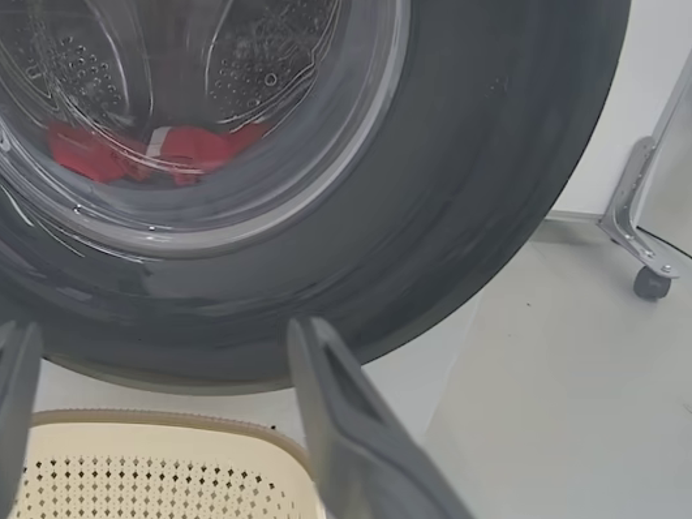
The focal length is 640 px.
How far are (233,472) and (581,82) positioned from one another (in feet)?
1.043

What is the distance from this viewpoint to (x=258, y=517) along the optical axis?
441mm

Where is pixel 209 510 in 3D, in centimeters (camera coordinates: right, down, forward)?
(-9.5, 17.9, 45.5)

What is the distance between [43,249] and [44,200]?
0.091ft

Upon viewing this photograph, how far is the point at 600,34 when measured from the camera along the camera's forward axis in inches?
10.46

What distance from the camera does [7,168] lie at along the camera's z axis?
0.307m

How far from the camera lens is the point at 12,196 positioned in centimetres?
30.8

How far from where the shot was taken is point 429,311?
35.4 cm

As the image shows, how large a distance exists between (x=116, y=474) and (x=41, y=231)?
20.2cm

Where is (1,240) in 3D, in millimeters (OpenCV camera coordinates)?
(-179, -9, 308)

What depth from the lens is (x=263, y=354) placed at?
35.1 cm

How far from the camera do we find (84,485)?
430 millimetres

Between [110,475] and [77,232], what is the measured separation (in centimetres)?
19.7

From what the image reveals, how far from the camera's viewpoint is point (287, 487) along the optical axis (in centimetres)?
42.8
